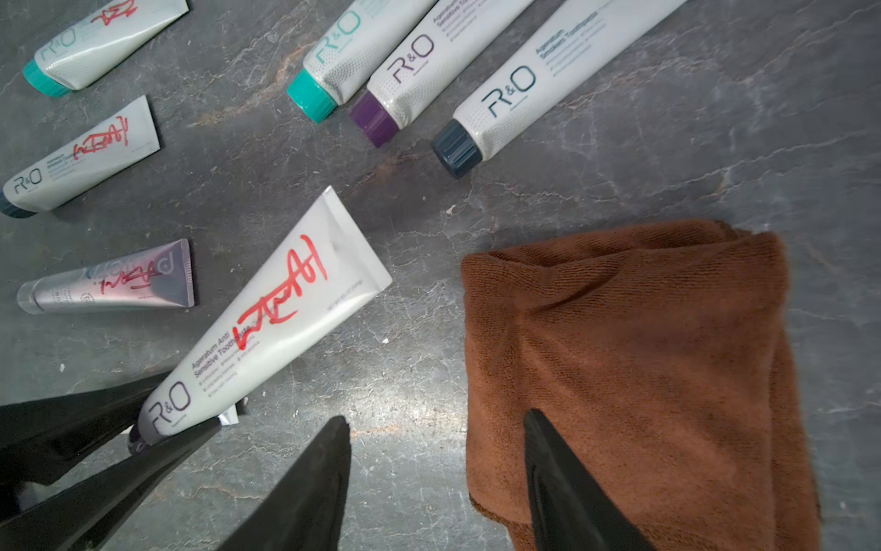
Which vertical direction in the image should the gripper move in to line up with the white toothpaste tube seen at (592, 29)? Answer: up
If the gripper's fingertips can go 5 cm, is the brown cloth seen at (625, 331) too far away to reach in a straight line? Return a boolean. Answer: true
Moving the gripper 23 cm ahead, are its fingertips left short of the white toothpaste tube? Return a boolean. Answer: false
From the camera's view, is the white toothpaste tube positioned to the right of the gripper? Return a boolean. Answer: true
